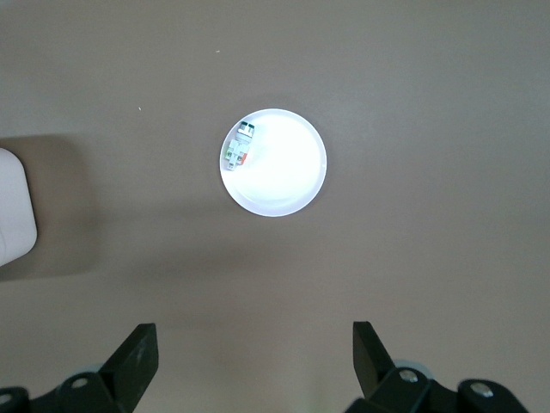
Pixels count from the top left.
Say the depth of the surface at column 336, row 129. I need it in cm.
58.5

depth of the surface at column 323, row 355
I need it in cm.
65.0

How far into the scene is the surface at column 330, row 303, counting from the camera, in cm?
63.3

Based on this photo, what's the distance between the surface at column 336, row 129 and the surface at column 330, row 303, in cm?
32.3

